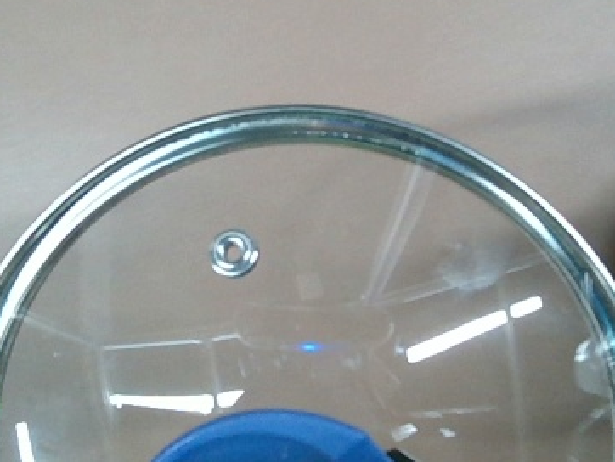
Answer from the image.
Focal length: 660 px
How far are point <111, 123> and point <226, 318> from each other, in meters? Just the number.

0.12

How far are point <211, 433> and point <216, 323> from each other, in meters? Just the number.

0.23

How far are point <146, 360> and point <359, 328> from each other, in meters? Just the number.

0.13

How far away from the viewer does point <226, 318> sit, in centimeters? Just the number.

34

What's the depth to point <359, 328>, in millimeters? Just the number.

352

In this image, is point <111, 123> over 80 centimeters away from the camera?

no

